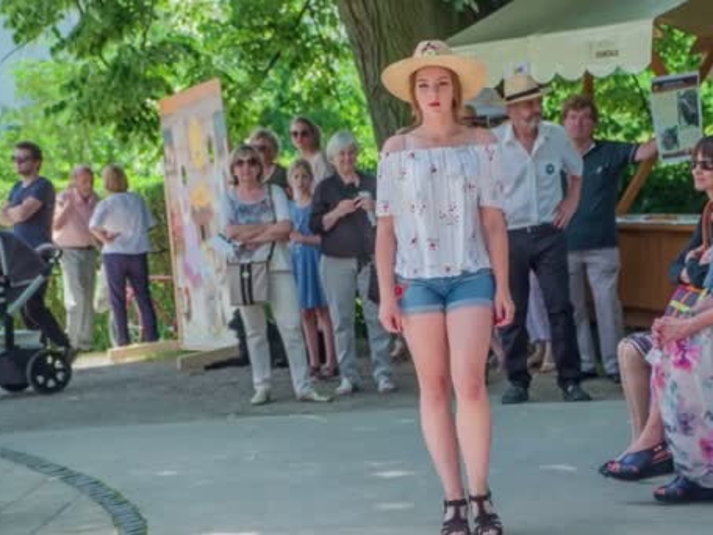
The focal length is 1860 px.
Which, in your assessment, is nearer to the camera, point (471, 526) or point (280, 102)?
point (471, 526)

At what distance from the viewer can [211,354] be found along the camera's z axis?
585 inches

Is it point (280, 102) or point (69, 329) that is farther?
point (280, 102)

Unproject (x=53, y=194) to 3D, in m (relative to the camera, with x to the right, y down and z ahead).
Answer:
(-2.48, -0.60, 15.26)

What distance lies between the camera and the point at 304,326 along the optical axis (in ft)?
44.3

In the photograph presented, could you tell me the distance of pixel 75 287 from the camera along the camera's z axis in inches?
704

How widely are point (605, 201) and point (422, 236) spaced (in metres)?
5.35

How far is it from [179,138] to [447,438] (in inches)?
342

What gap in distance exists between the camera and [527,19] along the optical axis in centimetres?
1272

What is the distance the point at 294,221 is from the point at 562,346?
2.44 meters

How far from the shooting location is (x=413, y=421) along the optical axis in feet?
35.0

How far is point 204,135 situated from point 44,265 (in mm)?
1785

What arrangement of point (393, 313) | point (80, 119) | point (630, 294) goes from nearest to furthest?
point (393, 313)
point (630, 294)
point (80, 119)

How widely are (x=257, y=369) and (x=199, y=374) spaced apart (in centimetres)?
237

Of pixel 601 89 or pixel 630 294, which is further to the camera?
pixel 601 89

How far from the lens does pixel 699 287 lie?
8.03 m

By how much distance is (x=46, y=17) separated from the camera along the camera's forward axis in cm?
1754

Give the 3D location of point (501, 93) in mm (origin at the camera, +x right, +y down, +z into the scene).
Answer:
(1128, -1360, 14503)

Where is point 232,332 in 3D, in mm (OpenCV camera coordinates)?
(-1007, 526, 15067)

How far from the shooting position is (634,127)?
70.0 ft

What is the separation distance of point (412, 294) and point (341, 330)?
5.24 metres

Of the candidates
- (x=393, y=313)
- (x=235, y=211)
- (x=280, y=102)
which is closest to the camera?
(x=393, y=313)

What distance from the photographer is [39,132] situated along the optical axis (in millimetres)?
28552
